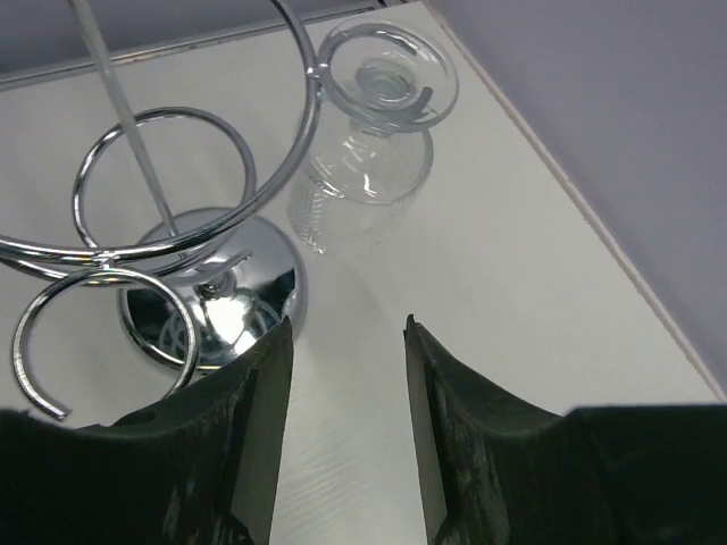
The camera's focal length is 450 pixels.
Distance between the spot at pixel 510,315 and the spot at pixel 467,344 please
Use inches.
2.1 inches

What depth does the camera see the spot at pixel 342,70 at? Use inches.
6.7 inches

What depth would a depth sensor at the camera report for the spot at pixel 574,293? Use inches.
17.0 inches

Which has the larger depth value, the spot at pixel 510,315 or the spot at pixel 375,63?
The spot at pixel 510,315

